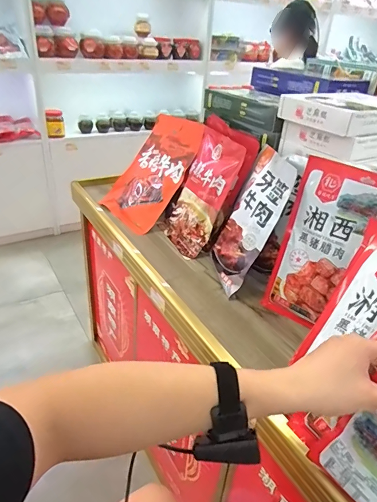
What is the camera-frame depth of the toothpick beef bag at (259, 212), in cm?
79.9
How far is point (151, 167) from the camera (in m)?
1.064
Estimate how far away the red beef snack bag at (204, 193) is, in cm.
94.9
